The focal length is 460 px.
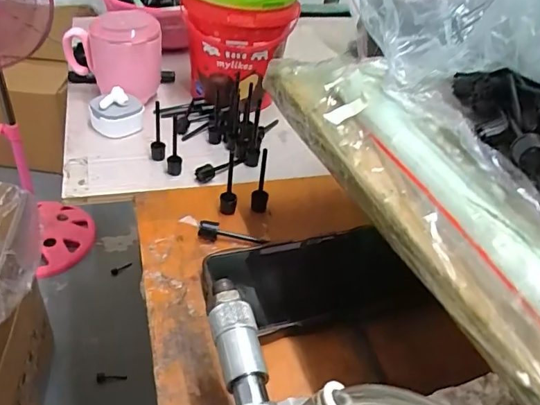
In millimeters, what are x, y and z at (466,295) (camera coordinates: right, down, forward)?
(77, 37, 190)

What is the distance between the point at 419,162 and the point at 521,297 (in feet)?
0.276

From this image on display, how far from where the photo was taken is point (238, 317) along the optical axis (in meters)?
0.242

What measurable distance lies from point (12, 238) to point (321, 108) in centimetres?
64.1

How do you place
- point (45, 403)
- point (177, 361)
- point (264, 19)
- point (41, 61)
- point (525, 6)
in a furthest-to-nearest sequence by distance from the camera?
point (41, 61) → point (45, 403) → point (264, 19) → point (177, 361) → point (525, 6)

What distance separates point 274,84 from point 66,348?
3.124 feet

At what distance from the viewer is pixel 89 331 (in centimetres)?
108.5

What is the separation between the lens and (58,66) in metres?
1.419

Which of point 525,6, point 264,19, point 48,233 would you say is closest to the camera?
point 525,6

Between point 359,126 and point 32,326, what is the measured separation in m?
0.800

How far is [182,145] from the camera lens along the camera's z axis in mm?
497

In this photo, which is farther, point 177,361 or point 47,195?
point 47,195

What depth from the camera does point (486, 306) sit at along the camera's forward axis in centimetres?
18.3

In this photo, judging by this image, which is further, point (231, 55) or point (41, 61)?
point (41, 61)

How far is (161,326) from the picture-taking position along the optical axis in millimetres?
317

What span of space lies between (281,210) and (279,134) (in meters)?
0.148

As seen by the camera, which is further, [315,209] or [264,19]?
[264,19]

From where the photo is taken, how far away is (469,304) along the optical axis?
0.188 metres

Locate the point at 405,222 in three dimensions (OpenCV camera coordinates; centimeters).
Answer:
(6.2, 0.9, 22.1)

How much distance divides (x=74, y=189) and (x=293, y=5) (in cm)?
29.8

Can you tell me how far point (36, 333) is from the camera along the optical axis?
87.1 cm

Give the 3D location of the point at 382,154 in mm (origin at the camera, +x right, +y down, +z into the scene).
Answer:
(61, -26, 257)

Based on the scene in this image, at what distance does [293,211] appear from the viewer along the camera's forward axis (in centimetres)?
42.5
